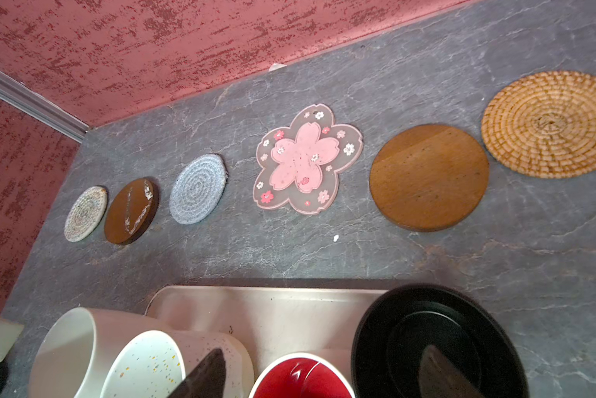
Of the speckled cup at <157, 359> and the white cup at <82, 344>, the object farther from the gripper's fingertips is the white cup.
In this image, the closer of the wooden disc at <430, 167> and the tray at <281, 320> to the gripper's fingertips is the tray.
